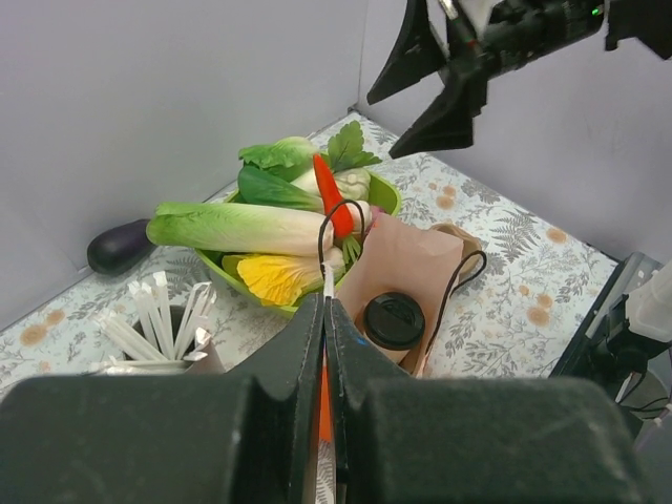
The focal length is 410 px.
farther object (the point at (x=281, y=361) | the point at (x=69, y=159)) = point at (x=69, y=159)
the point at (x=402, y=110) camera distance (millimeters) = 1027
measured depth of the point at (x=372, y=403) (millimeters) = 36
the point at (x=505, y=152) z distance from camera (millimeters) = 899
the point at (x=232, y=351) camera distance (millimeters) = 676
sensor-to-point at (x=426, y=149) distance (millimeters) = 408
